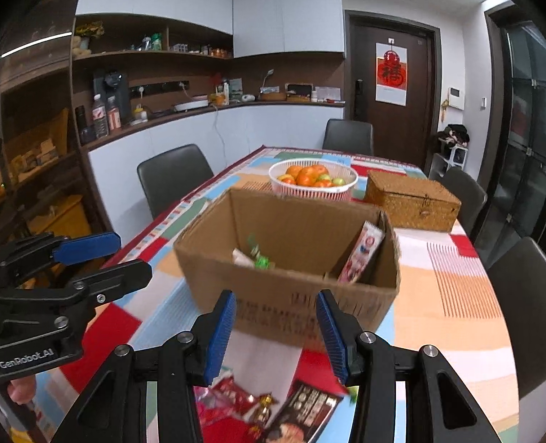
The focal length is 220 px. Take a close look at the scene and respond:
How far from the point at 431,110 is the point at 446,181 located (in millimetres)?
1561

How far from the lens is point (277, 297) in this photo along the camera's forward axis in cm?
19.9

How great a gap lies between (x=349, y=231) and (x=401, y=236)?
249 mm

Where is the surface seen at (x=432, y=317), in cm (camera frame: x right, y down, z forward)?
(26.1, 15.2, 26.8)

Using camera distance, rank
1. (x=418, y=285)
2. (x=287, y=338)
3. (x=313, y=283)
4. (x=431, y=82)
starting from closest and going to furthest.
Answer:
(x=313, y=283), (x=287, y=338), (x=418, y=285), (x=431, y=82)

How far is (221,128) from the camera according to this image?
62.48 inches

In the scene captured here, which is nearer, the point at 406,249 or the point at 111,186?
the point at 406,249

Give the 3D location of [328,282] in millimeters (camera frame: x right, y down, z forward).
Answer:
(44, 48, 169)

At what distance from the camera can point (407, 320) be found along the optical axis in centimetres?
27.4

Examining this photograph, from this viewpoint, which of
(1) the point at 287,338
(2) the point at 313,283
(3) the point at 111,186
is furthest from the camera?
(3) the point at 111,186

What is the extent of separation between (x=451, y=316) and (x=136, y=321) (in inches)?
20.86

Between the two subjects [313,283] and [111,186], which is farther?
[111,186]

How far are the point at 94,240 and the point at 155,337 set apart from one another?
0.712 ft

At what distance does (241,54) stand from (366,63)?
1.22 metres

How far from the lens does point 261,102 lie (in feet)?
5.98

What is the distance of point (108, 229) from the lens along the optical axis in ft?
2.97

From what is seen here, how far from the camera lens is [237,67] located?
1927mm

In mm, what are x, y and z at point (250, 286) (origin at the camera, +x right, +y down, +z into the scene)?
(-22, 62, 204)

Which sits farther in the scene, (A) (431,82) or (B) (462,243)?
(A) (431,82)

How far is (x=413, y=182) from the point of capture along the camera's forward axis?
0.51m

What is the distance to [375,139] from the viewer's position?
2070mm

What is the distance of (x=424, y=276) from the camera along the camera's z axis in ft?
1.14

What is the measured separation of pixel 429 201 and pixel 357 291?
424mm
